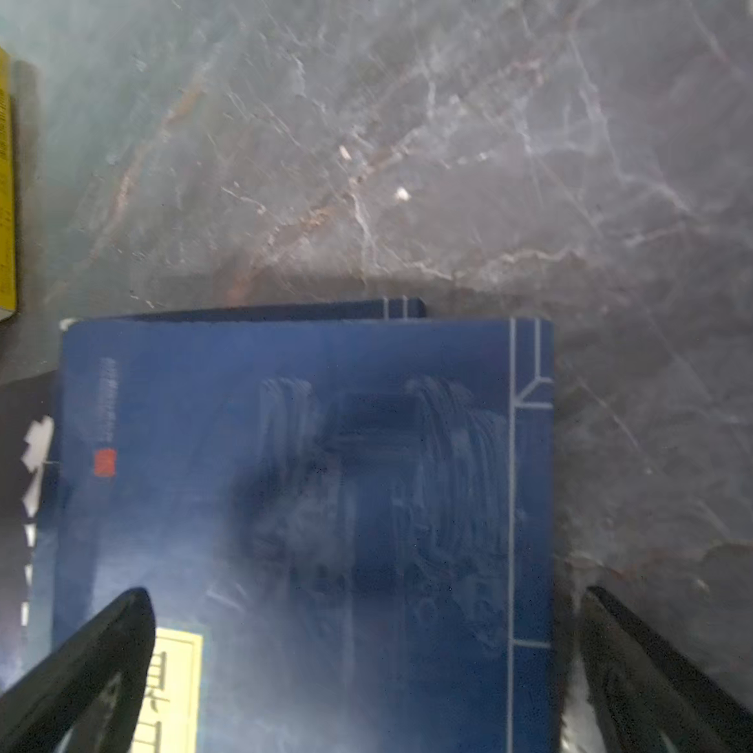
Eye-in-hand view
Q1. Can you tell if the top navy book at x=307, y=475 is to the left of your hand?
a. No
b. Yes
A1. b

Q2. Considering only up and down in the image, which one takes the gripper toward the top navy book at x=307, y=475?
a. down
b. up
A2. b

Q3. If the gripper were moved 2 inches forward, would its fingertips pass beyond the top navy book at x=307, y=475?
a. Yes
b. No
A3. a

